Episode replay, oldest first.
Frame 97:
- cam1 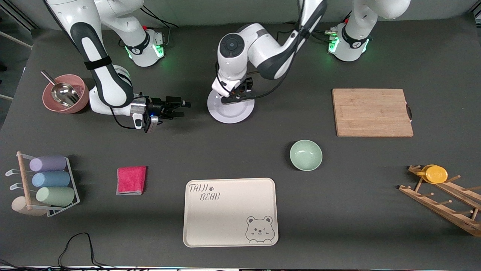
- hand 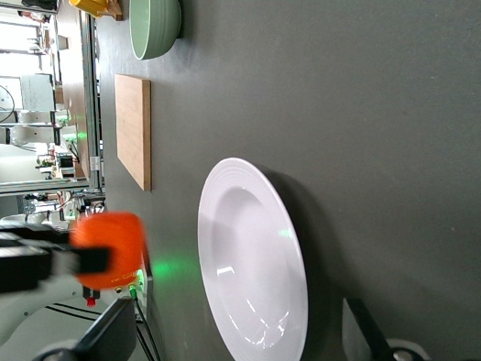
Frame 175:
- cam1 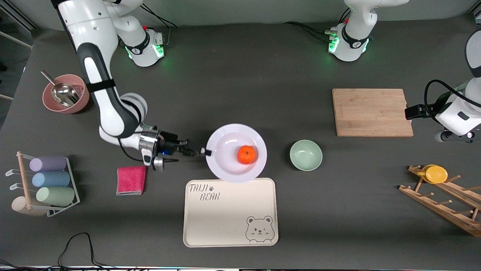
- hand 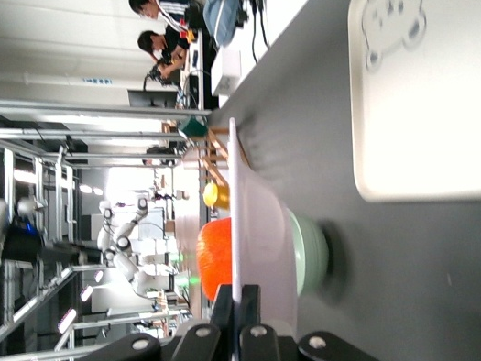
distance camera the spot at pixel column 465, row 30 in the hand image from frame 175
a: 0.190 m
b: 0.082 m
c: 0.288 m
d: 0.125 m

c

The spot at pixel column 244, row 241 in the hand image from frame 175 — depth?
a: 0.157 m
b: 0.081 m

a

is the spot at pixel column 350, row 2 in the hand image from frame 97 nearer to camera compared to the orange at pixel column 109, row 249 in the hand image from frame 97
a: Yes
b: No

a

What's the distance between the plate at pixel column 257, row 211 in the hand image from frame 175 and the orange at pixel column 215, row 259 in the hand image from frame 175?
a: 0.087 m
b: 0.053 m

a

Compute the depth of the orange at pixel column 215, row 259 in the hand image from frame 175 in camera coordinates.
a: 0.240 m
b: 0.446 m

a

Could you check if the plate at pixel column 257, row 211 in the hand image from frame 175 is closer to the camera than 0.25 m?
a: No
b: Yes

b

